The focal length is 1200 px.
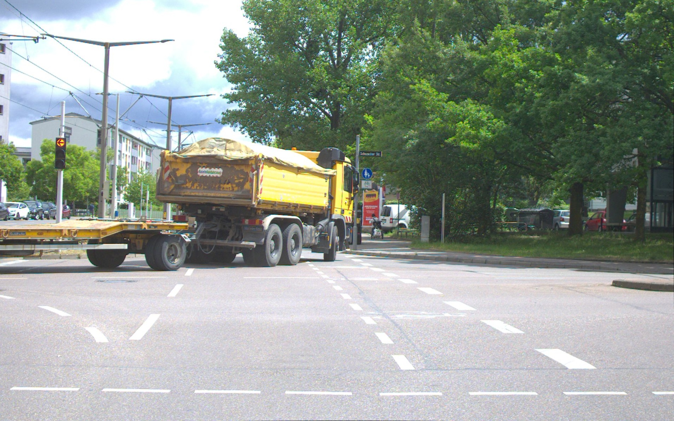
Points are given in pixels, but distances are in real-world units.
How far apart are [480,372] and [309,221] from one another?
70.9ft

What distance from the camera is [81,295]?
18.6m

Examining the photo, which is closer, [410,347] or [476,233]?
[410,347]

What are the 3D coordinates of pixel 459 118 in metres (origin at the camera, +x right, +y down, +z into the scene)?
(4.38, -3.08, 42.32)

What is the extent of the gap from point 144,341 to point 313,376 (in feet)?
9.27

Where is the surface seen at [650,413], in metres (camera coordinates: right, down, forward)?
(2.23, 1.45, 8.47)

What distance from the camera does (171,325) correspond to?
46.3 ft

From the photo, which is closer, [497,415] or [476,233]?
[497,415]

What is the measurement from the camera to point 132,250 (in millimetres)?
26780

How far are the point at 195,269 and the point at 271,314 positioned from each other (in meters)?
11.2

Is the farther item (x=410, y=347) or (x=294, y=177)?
(x=294, y=177)

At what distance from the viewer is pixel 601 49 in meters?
34.3

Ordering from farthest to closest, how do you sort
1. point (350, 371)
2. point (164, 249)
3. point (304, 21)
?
point (304, 21) > point (164, 249) > point (350, 371)

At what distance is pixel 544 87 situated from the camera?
41.7m

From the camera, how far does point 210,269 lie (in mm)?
26791

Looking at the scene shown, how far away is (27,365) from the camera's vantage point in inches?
413

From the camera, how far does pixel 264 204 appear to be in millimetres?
28198

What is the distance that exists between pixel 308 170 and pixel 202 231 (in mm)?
3792

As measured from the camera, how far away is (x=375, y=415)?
328 inches

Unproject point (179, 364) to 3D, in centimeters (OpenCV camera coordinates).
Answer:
(-138, 139, 1065)

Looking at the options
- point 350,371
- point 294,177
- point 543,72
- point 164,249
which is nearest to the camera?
point 350,371

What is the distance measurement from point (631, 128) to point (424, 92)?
17774 millimetres

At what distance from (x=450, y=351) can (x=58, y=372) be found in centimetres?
399
